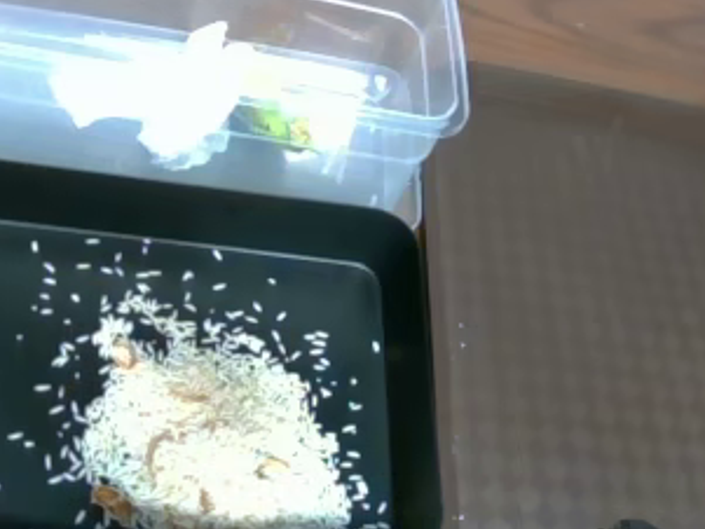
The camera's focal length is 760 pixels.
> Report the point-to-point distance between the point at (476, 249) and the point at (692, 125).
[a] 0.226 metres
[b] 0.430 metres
[a] 0.226 metres
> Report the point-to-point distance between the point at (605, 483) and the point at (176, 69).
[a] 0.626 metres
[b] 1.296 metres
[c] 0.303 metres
[c] 0.303 metres
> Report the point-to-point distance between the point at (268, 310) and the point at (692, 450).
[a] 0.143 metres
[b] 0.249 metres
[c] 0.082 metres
[b] 0.249 metres
